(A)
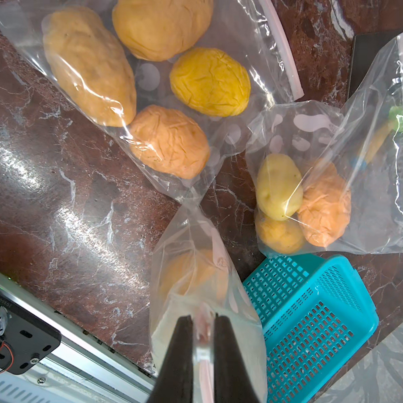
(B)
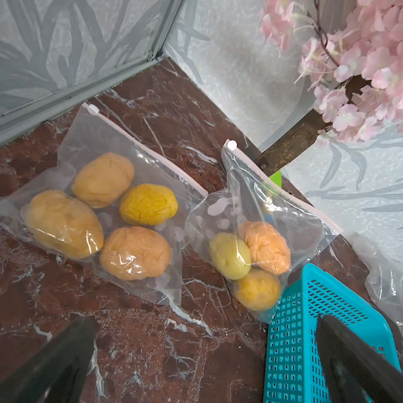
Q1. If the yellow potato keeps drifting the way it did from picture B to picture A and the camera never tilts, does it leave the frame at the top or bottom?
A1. top

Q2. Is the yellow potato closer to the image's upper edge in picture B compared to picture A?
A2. no

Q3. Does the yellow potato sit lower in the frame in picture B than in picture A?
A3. yes

